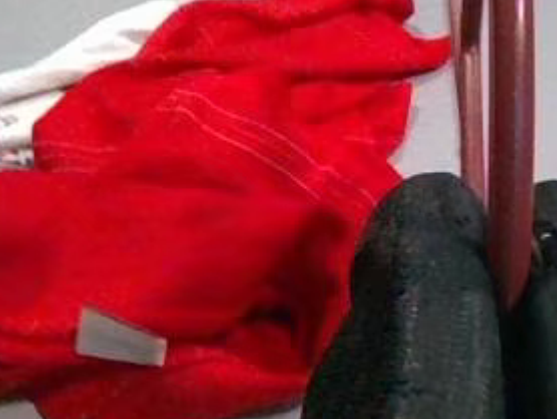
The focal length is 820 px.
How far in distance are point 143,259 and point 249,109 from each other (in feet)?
0.361

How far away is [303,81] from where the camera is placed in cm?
48.6

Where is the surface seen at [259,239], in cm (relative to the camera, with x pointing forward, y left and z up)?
(27.9, 0.6, -1.0)

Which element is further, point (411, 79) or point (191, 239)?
point (411, 79)

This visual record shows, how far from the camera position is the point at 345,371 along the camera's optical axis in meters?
0.064

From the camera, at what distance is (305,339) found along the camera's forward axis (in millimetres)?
281

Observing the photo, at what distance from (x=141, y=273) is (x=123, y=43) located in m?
0.290

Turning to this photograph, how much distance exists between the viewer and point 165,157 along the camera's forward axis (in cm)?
33.2

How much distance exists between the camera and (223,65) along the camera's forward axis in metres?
0.455

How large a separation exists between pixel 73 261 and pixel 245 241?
56mm

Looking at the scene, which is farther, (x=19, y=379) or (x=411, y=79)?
(x=411, y=79)

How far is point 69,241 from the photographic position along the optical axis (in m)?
0.292

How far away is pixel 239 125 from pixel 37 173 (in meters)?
0.082

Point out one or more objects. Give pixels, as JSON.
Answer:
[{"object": "red wire", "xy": [509, 77]}]

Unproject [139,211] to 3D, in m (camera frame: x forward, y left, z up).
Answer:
(0.306, 0.048, 0.000)

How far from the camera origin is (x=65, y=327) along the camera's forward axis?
266mm

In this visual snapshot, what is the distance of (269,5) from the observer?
22.81 inches
